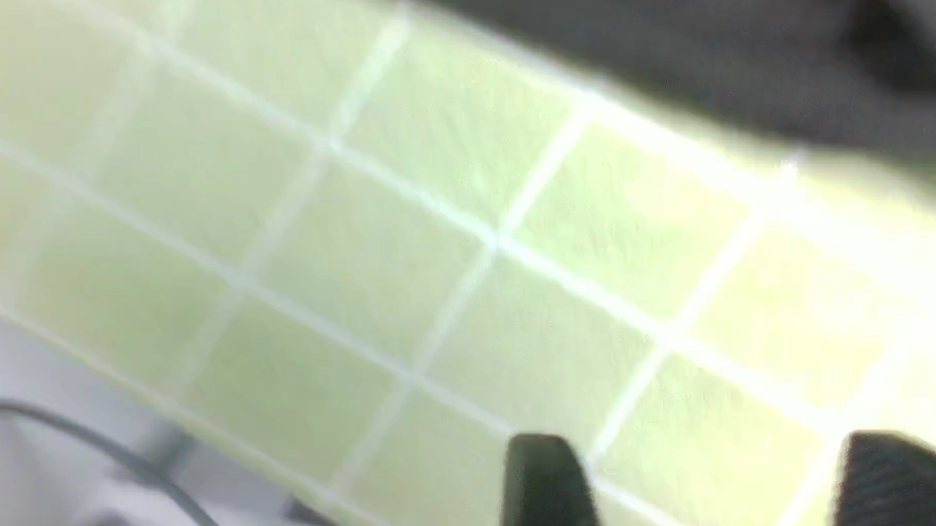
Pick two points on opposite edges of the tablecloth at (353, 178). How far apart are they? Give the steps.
Actual size ≈ 12.5 cm
Edge pixels: (255, 467), (413, 3)
Size in the image = sqrt((413 - 255)^2 + (467 - 3)^2) = 490 px
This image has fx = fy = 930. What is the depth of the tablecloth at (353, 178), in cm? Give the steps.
Depth = focal length * actual size / size in the image = 930 * 12.5 / 490 = 23.7 cm
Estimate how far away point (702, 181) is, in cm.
22.8
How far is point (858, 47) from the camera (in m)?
0.22
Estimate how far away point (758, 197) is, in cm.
22.8
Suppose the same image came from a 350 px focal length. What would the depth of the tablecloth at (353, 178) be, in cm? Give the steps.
Depth = focal length * actual size / size in the image = 350 * 12.5 / 490 = 8.9 cm
